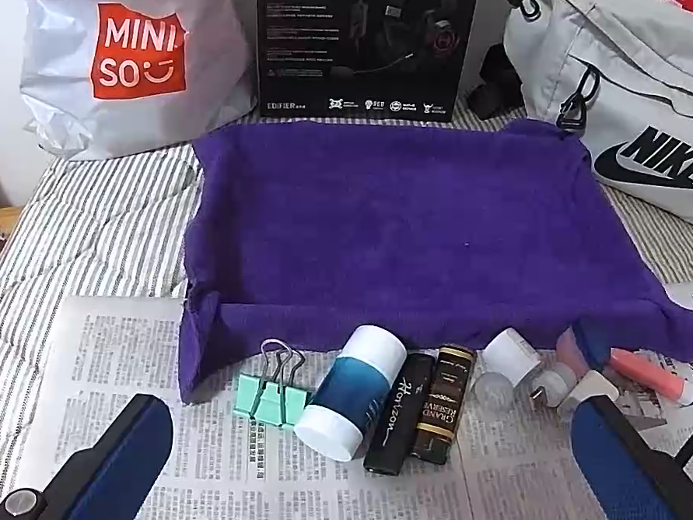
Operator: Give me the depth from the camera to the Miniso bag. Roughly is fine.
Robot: 32 cm.
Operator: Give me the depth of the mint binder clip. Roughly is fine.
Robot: 26 cm.
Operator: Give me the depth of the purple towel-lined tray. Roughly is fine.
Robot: 39 cm.
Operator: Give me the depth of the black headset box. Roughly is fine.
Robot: 41 cm.
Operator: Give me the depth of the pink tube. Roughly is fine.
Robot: 29 cm.
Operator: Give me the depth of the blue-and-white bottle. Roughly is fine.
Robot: 25 cm.
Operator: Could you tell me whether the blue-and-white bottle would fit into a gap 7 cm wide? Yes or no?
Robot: Yes.
